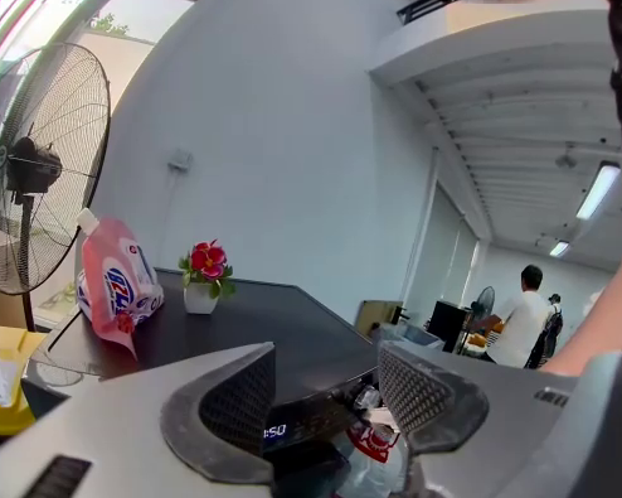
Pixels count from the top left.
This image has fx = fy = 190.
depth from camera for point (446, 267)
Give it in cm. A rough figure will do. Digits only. 270
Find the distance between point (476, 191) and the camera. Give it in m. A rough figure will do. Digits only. 2.33
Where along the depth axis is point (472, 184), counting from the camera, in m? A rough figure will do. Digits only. 2.19
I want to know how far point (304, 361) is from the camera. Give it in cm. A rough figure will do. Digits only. 29
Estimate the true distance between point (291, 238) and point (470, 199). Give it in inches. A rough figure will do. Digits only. 120
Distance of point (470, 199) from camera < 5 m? Yes
